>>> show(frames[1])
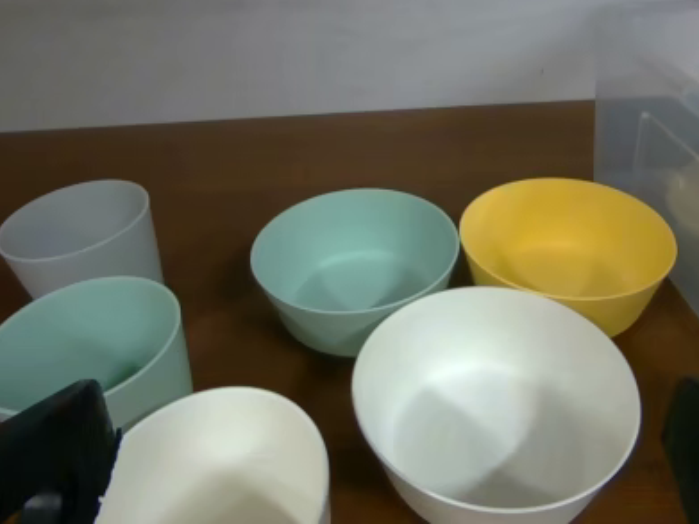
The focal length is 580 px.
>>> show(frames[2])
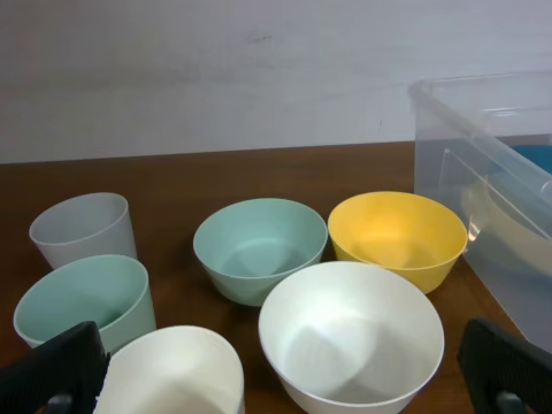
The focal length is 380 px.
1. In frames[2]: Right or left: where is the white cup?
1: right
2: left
2
